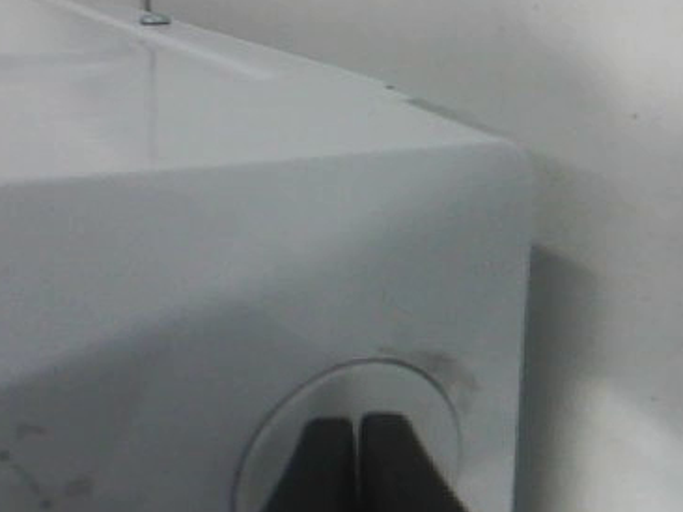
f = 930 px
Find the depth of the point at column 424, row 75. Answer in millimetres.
182 millimetres
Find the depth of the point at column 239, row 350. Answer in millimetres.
113 millimetres
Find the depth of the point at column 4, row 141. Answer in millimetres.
114 millimetres
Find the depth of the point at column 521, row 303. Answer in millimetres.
133 millimetres
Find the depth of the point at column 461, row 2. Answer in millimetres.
170 millimetres
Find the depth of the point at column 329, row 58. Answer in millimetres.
216 millimetres
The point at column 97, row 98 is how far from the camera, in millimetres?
147 millimetres
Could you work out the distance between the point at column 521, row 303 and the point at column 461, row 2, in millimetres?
65 millimetres
